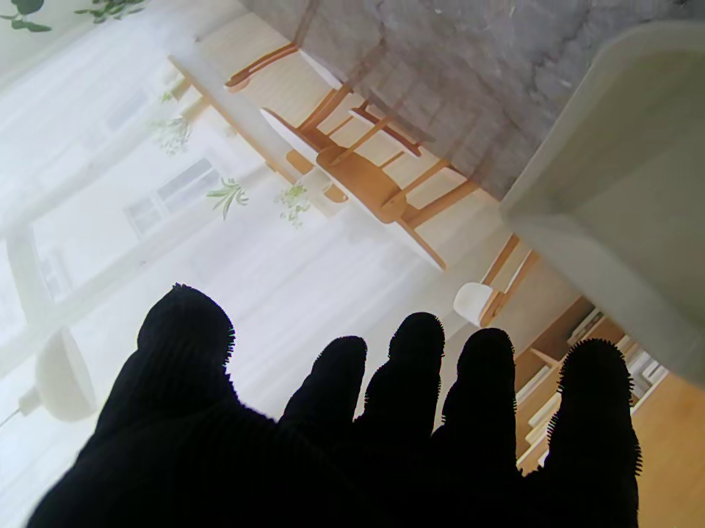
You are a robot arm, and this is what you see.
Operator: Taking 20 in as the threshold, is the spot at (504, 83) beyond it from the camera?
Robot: no
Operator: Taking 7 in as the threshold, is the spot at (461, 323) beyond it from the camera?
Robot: yes
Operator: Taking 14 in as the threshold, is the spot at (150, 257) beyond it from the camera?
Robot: yes
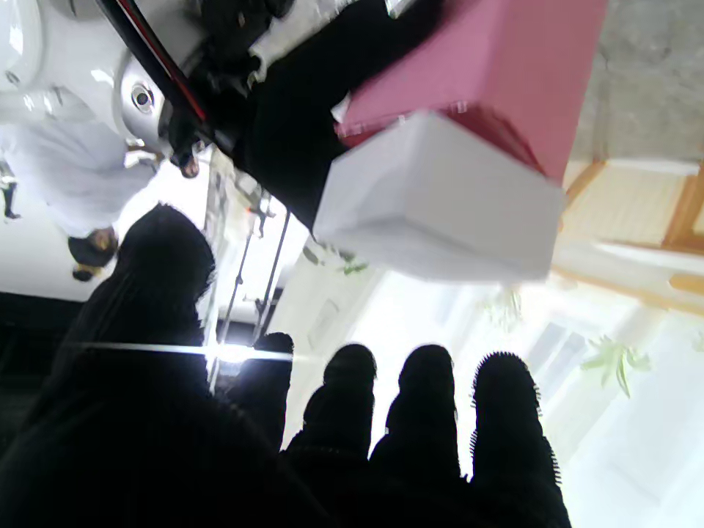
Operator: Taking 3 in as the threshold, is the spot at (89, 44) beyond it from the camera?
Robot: yes
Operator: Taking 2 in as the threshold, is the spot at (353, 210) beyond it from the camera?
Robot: yes
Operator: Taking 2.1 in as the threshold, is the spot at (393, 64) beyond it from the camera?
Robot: yes
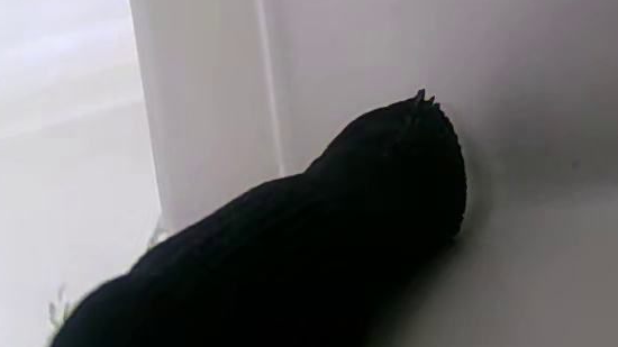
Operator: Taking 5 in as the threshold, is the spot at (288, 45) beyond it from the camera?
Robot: yes
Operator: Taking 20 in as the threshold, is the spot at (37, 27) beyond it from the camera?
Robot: no
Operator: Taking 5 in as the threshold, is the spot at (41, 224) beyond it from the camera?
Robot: yes
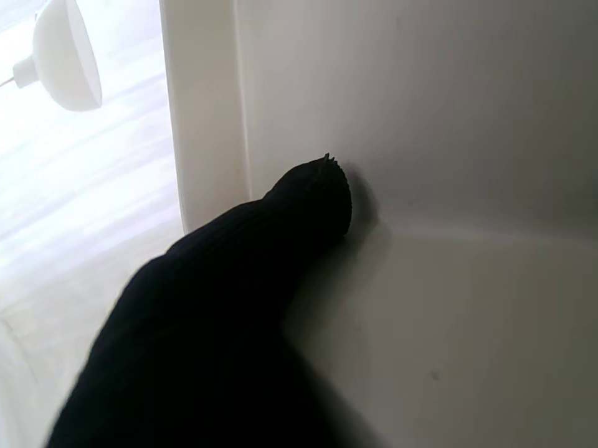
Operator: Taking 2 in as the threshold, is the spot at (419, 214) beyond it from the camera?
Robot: yes
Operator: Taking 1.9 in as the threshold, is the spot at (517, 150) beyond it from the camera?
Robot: yes
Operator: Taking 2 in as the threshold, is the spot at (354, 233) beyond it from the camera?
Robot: yes
